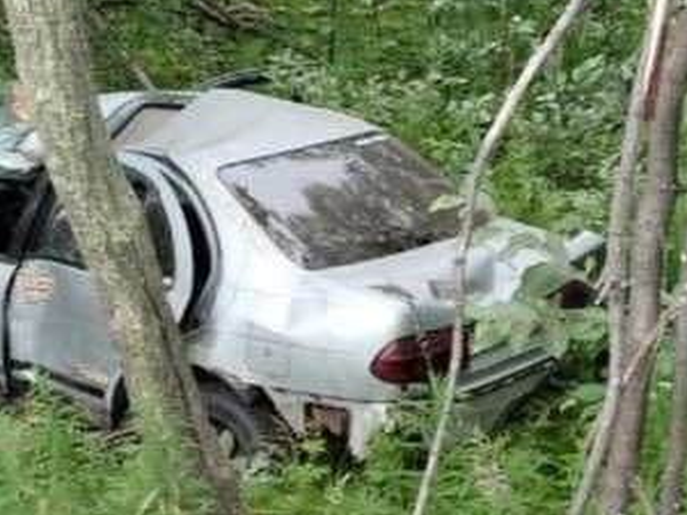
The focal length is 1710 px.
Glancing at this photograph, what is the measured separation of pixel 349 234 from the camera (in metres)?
7.16

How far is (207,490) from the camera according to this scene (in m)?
5.57

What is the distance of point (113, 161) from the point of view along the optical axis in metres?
5.50

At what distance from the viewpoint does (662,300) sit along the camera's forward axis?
2.48m

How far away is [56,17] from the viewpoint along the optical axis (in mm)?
5269

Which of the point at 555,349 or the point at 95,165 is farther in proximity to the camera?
the point at 95,165

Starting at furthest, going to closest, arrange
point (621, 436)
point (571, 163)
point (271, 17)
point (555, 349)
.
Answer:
point (271, 17) → point (571, 163) → point (555, 349) → point (621, 436)

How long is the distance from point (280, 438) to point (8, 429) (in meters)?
1.34

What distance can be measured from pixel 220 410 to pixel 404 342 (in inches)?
36.0

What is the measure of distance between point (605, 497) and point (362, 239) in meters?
4.93

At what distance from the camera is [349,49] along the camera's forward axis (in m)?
12.2

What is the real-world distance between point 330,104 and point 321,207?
3.37 meters

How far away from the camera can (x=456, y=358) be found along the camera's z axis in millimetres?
2578

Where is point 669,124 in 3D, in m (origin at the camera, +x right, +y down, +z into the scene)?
(0.44, -0.18, 2.35)

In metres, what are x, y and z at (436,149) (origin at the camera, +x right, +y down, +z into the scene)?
(0.53, -0.61, 9.79)

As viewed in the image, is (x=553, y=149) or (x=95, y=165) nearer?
(x=95, y=165)

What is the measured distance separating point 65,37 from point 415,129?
17.3 feet

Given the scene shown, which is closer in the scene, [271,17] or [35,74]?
[35,74]

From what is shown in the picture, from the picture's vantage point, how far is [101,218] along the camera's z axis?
5451mm

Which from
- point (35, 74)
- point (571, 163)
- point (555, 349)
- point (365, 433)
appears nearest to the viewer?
point (555, 349)

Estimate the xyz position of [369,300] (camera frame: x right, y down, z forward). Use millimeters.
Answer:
(101, 167, 6607)

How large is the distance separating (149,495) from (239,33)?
728cm

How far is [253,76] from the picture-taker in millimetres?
8893
